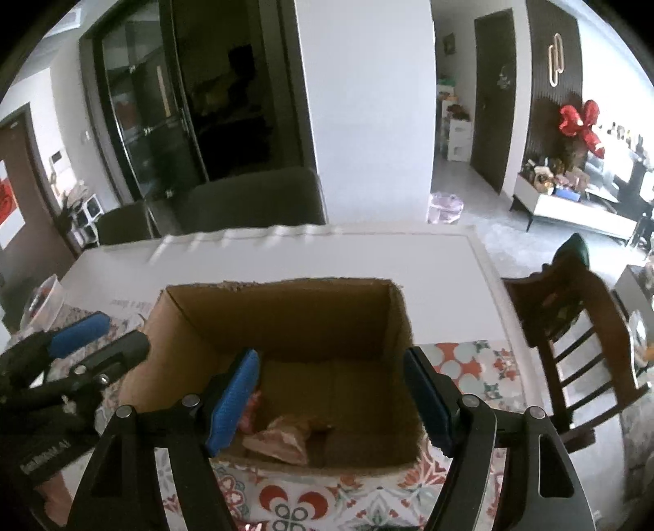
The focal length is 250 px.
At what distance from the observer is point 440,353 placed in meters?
0.305

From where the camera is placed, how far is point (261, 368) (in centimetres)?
30.2

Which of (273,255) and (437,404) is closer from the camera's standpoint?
(437,404)

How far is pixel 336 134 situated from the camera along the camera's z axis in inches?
41.27

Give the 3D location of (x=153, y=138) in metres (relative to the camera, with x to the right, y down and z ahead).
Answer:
(-1.166, -0.935, 1.144)

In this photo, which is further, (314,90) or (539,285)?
(314,90)

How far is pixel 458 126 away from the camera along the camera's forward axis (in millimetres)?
2444

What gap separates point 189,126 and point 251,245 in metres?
1.206

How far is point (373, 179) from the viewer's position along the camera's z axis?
120.5 cm

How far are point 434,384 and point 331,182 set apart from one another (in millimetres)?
1277

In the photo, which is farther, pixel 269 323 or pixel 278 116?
pixel 278 116

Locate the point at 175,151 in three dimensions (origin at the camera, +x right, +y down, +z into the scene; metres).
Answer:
(-0.987, -0.828, 1.225)

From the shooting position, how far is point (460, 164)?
2.756 metres

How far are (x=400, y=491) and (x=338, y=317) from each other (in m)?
0.205

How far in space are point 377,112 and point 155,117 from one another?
4.402 ft

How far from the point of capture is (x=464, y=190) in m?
2.198

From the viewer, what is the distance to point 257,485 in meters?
0.204

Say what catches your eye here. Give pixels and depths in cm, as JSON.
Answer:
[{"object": "box", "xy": [286, 323], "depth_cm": 24.3}]
